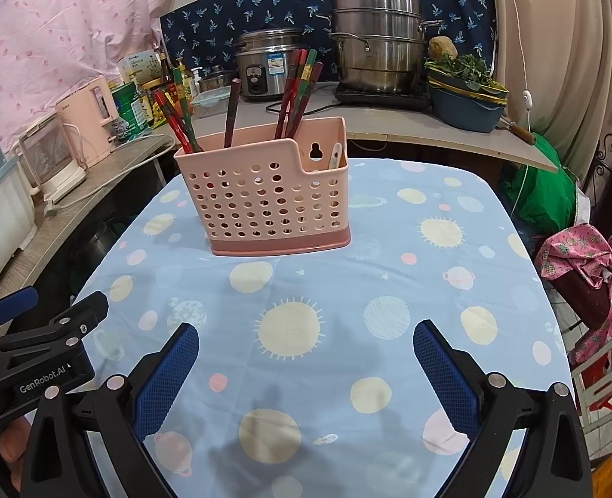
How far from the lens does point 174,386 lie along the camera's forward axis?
75 millimetres

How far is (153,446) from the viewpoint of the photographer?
168 millimetres

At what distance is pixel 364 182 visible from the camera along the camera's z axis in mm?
439

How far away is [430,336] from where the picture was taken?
86 mm

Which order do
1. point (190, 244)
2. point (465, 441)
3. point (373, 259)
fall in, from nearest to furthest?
1. point (465, 441)
2. point (373, 259)
3. point (190, 244)

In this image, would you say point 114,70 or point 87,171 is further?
point 114,70

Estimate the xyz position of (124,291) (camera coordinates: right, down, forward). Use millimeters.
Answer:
(-257, 60, 311)

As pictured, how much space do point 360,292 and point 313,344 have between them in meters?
0.077

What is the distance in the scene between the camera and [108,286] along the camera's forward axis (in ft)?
1.051

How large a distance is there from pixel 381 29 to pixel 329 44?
44.8 cm

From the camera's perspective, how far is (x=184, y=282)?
316mm

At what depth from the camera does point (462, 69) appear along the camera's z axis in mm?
457

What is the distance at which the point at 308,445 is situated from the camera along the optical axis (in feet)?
0.570

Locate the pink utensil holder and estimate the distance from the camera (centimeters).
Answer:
[269, 197], 28.1 centimeters

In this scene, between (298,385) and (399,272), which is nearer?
(298,385)

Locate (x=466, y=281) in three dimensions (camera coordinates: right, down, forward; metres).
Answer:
(0.188, 0.038, 0.269)

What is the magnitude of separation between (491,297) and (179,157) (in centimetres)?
38.0

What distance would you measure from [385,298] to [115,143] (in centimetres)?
87.4
